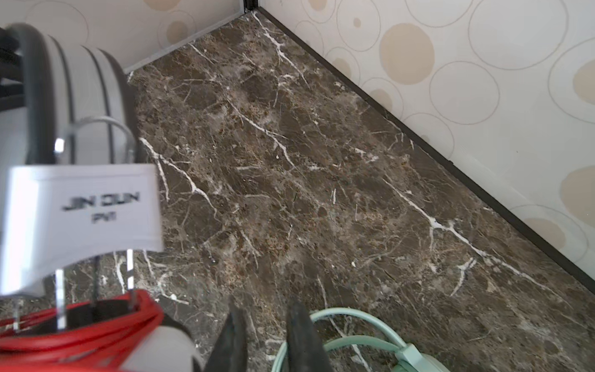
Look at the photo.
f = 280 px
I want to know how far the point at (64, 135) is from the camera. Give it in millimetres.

Looks like 81mm.

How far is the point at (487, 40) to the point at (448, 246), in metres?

It comes to 0.283m.

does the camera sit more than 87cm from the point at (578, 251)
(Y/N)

N

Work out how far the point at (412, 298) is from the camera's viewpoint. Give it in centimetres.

About 43.4cm.

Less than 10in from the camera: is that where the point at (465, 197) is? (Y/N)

N

